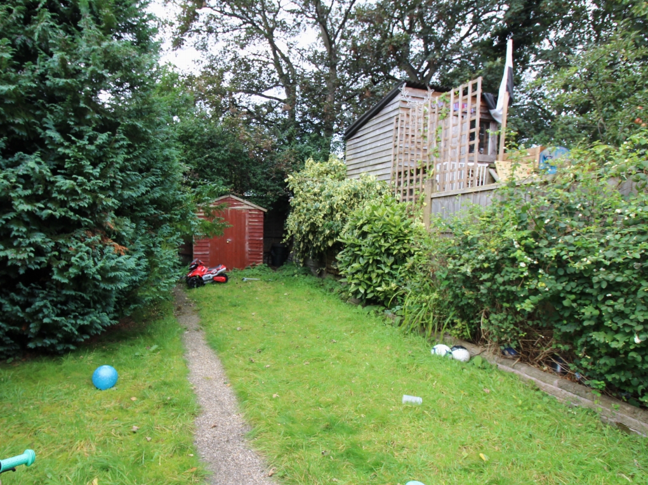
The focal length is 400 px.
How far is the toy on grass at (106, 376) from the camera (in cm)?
392.8
